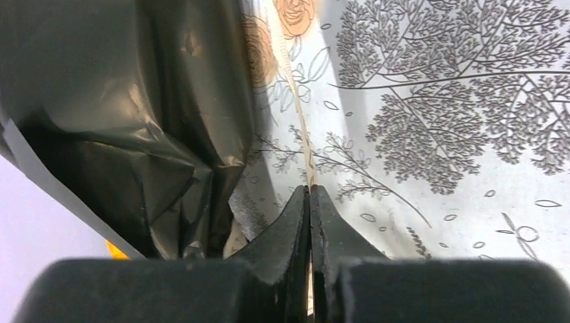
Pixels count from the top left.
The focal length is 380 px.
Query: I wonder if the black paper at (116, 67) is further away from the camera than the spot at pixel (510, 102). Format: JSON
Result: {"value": true}
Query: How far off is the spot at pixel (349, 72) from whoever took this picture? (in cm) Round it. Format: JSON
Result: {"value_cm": 17}
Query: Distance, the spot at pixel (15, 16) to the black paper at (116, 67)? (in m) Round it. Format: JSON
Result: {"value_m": 0.05}
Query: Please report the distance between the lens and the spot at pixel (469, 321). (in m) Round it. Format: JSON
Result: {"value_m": 0.03}
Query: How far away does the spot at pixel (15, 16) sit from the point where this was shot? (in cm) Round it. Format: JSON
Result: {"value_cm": 17}
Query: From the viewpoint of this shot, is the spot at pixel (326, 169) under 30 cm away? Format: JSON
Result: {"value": true}
